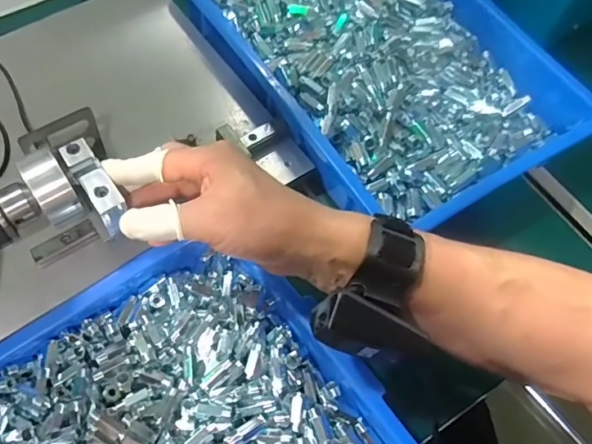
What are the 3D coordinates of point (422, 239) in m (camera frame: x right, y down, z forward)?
(0.077, 0.012, 0.325)

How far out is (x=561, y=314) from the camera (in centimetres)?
31.5

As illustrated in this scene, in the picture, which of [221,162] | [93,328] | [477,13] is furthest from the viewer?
[477,13]

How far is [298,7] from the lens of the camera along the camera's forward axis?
0.513 meters

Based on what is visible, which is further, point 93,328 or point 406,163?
point 406,163

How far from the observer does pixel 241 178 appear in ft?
1.024

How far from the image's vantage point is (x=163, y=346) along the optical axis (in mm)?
362

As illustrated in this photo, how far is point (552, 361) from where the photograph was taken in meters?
0.325

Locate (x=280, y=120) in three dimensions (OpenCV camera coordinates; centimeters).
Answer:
(-1.7, -9.2, 47.1)

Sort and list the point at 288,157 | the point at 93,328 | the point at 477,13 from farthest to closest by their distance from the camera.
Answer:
the point at 477,13 > the point at 288,157 > the point at 93,328

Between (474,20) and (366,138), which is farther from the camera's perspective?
(474,20)

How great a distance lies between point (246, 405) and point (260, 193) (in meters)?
0.153

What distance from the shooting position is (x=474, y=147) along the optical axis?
1.620 feet

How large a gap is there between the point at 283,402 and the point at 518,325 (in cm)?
16.5

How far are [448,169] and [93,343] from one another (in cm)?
34.0

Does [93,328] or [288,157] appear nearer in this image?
[93,328]

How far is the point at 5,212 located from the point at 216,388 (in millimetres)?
186

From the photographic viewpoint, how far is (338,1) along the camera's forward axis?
51.5 centimetres

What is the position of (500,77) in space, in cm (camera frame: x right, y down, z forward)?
(19.1, -13.6, 52.0)

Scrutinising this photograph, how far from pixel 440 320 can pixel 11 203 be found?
0.292 meters

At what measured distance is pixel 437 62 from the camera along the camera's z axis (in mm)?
506

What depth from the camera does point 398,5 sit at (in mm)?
524

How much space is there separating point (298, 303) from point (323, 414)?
81mm
